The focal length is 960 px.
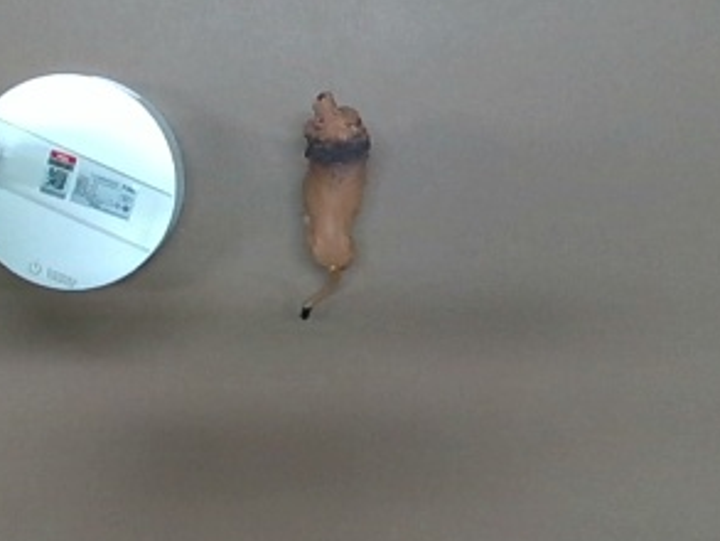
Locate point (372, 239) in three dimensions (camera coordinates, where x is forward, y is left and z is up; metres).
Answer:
(0.550, -0.006, 0.018)

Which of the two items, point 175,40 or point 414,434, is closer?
point 175,40

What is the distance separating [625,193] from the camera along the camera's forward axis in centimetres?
55.4

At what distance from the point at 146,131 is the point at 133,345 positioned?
0.13 meters

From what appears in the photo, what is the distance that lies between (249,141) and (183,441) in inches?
7.20

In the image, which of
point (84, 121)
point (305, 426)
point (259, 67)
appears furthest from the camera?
point (305, 426)

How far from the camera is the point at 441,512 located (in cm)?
58.1

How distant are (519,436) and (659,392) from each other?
3.32 inches

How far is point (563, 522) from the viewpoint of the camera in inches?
23.08

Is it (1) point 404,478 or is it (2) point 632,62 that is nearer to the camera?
(2) point 632,62

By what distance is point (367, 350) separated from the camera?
561 mm

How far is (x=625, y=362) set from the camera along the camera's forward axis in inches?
22.49

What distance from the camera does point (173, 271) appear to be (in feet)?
1.79

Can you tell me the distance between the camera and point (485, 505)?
58.2 centimetres

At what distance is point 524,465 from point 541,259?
124 millimetres

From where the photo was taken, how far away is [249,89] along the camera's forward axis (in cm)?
53.1

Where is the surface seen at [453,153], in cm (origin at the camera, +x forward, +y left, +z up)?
(54.4, -5.1, 6.6)
